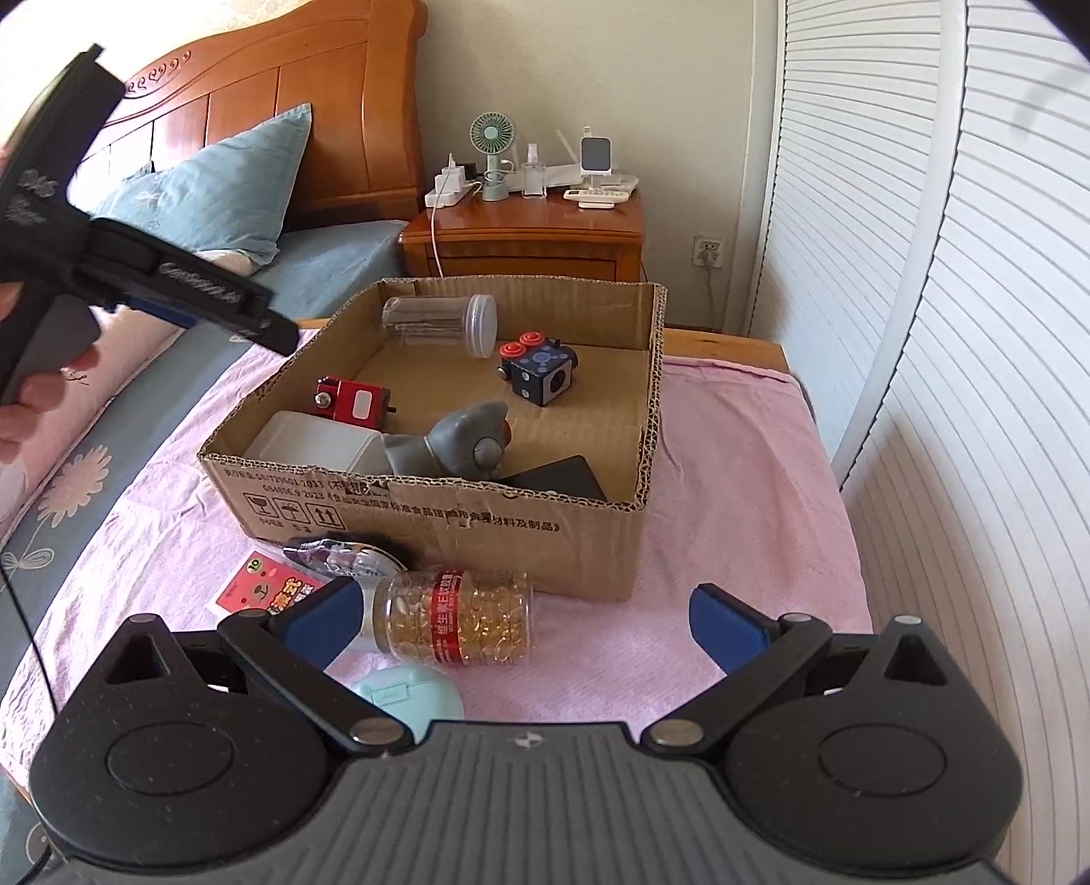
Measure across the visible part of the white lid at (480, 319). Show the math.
Real size ≈ 5.3 cm
Opposite edges: (480, 293), (480, 358)
Size in the image = 358 - 293 = 65 px
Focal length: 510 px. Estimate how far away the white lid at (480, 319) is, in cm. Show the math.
Distance from the camera = focal length · real size / size in the image = 510 · 5.3 / 65 = 41.6 cm
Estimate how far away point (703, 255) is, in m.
1.21
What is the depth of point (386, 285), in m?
0.42
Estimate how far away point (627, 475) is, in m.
0.30
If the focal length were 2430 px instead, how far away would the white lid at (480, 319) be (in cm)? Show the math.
Distance from the camera = focal length · real size / size in the image = 2430 · 5.3 / 65 = 198.1 cm
